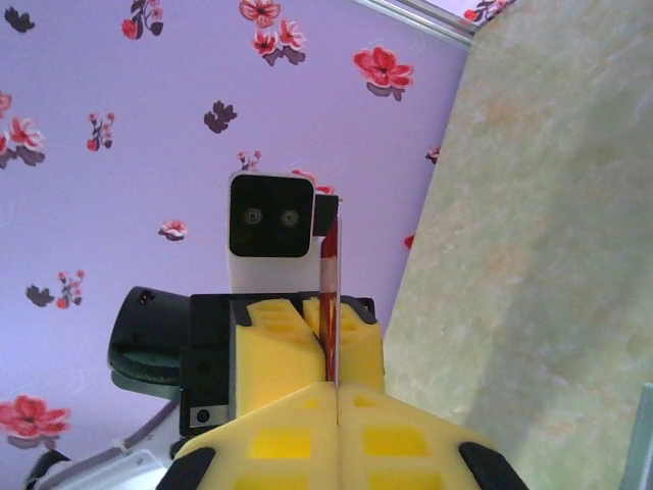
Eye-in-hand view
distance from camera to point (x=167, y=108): 66.7 cm
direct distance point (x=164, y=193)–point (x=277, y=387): 62.3 cm
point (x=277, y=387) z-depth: 12.4 cm
